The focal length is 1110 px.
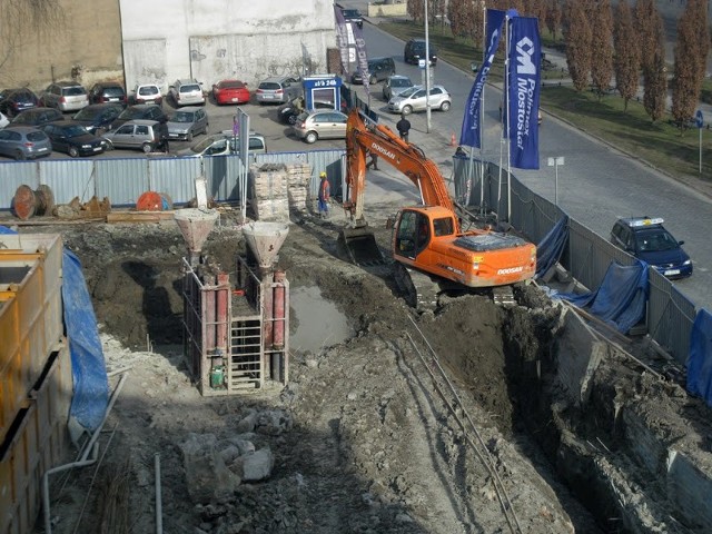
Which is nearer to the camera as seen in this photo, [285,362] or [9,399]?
[9,399]

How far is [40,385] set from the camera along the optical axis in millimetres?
14336

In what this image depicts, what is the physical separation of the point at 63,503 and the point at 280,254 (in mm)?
12928

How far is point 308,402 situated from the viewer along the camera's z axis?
60.3 ft

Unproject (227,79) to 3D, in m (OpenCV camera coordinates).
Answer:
(-5.81, -8.47, 50.16)

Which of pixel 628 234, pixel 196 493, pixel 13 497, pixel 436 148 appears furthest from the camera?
pixel 436 148

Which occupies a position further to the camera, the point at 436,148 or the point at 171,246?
the point at 436,148

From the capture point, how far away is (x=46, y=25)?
48000 millimetres

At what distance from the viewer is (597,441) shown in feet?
57.2

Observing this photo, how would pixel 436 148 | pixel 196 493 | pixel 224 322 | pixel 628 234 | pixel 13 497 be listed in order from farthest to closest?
pixel 436 148, pixel 628 234, pixel 224 322, pixel 196 493, pixel 13 497

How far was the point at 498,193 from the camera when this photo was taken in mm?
29125

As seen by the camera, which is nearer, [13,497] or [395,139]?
[13,497]

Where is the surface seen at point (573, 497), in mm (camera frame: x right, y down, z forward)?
(3336, 3540, 17016)

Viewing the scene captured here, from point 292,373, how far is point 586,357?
16.9 ft

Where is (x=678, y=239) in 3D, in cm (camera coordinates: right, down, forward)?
(823, -70, 2836)

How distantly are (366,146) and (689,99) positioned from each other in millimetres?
19171

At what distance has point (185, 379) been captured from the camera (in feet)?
63.5

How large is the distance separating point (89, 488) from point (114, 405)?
3.05m

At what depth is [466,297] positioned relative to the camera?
2184 centimetres

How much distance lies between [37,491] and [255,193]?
16.8m

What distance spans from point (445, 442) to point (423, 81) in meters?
35.5

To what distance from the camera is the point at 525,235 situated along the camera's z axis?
27797 millimetres

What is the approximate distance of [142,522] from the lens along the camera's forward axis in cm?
1408
